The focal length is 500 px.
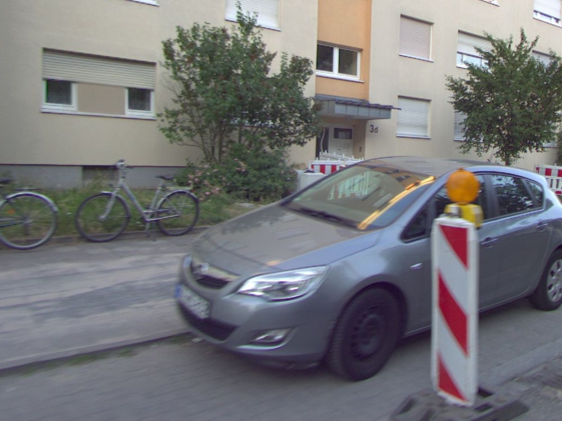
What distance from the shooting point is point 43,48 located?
11.7m

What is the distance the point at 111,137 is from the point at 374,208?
987 cm

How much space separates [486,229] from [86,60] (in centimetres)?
1084

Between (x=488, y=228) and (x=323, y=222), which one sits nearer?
(x=323, y=222)

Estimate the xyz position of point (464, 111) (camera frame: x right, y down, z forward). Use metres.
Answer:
(6.29, -3.23, 16.26)

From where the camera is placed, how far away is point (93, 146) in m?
12.3

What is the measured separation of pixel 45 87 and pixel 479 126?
39.2 ft

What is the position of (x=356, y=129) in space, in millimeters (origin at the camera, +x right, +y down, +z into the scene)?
(2602, -2640, 16687)

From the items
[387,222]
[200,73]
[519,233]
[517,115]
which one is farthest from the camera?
[517,115]

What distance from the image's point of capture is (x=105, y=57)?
12.3 meters

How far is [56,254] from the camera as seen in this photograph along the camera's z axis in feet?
22.1

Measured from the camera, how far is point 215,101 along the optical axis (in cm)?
1149

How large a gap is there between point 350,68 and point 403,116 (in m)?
2.48

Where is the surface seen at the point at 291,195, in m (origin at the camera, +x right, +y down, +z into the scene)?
(0.11, -0.14, 4.79)

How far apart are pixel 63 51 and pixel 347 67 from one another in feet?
29.9

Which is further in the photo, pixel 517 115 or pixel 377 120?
pixel 377 120

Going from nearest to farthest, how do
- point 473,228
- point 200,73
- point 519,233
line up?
point 473,228 < point 519,233 < point 200,73

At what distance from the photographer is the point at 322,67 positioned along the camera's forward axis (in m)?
18.7

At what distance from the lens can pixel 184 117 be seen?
13.1 m

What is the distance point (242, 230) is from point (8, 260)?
12.2ft

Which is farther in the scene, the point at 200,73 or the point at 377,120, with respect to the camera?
the point at 377,120

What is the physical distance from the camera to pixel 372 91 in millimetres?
16225

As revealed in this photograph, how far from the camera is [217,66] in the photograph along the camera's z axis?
412 inches
